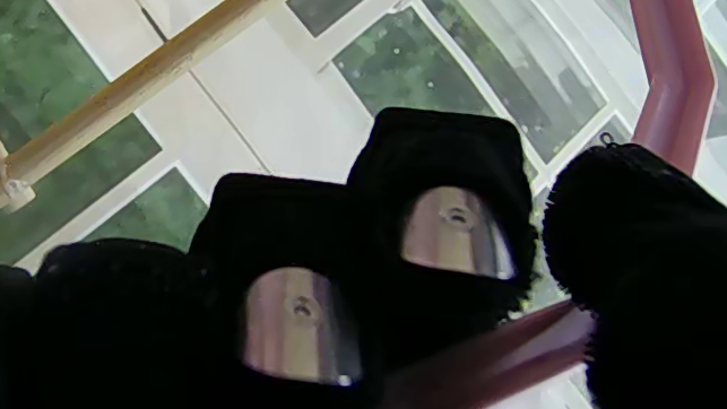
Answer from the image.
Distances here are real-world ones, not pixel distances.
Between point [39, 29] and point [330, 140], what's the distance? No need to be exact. About 223 mm.
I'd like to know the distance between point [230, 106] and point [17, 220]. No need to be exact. About 166 mm.
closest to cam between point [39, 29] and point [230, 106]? Point [39, 29].
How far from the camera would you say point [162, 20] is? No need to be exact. About 418 mm.
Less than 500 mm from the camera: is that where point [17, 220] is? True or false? True.
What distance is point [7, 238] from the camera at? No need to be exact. About 373 mm.
